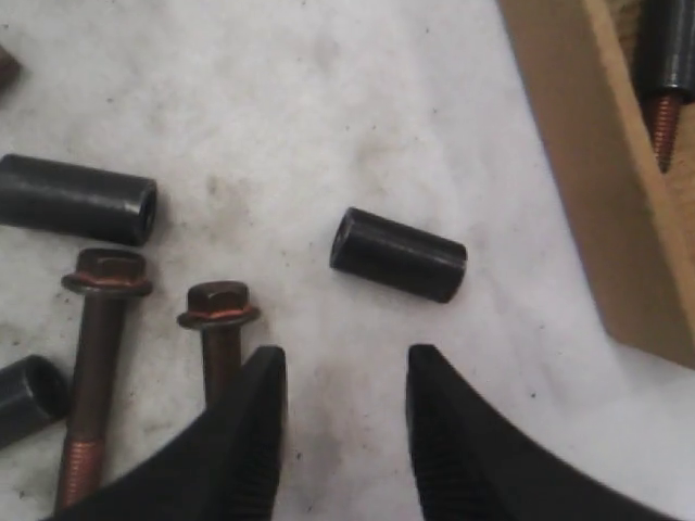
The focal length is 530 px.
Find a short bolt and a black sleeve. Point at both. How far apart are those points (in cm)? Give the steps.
Short bolt: at (219, 316), depth ≈ 13.0 cm
Black sleeve: at (399, 253), depth ≈ 13.6 cm
Difference in the image plane ≈ 4.7 cm
Depth difference = 13.6 − 13.0 = 0.6 cm
Distance = √(difference in the image plane² + depth difference²) = √(4.7² + 0.6²) = 4.7 cm
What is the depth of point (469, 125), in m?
0.15
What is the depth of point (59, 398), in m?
0.13
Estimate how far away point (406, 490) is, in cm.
15.3
